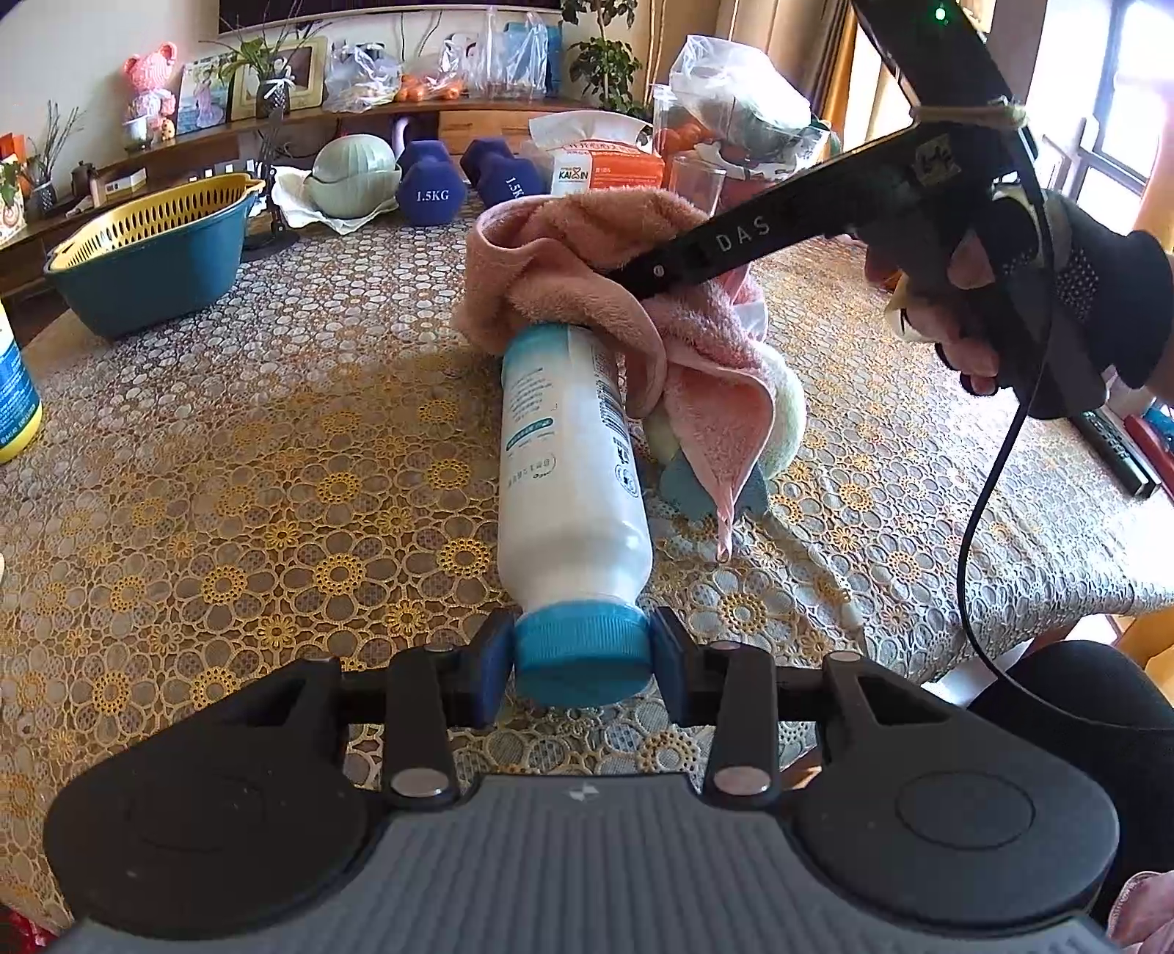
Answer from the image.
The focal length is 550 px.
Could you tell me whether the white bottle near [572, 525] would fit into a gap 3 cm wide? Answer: no
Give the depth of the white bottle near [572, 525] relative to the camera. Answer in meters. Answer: 0.14 m
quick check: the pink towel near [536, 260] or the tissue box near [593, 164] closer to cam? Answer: the pink towel
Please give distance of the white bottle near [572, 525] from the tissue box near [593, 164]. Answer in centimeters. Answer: 46 cm
